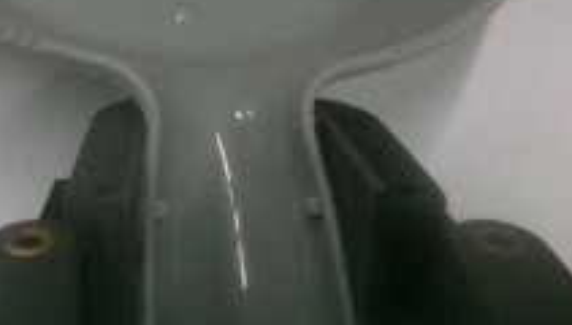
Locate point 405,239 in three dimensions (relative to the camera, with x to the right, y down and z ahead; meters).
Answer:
(0.015, 0.010, 0.081)

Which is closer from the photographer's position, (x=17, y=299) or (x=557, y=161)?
(x=17, y=299)

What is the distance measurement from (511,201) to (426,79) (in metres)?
0.03

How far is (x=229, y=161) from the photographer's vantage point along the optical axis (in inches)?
3.84

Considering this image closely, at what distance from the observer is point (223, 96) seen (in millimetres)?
108

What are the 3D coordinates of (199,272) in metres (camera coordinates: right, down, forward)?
(-0.013, 0.016, 0.090)

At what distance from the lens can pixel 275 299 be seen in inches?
3.45

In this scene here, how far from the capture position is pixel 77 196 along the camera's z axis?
73 millimetres

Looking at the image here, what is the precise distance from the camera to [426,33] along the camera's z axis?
0.13 meters

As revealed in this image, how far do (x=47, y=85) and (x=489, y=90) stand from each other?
0.11 m

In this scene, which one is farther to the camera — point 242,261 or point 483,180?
point 483,180

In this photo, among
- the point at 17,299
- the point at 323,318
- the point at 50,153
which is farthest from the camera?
the point at 50,153

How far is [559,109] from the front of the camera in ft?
0.54

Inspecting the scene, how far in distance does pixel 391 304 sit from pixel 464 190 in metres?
0.07

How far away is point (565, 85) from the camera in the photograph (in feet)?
0.55

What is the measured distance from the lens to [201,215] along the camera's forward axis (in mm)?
93

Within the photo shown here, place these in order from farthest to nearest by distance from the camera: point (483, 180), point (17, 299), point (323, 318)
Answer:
1. point (483, 180)
2. point (323, 318)
3. point (17, 299)

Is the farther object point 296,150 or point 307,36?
point 307,36

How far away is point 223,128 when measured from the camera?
102 mm

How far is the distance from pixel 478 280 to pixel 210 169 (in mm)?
45

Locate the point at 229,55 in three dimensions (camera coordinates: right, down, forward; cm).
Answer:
(-1.2, -2.3, 12.6)

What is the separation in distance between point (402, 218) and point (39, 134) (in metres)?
0.08

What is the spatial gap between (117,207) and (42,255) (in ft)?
0.04
